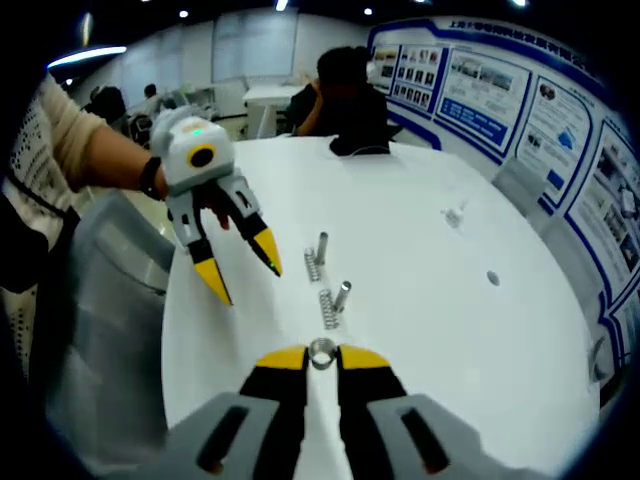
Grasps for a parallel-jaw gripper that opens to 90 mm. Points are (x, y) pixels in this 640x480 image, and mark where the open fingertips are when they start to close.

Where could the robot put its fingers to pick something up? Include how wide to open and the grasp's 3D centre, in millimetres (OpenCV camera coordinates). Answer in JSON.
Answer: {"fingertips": [[311, 237], [324, 265]], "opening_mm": 55, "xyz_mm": [-8, 5, 299]}

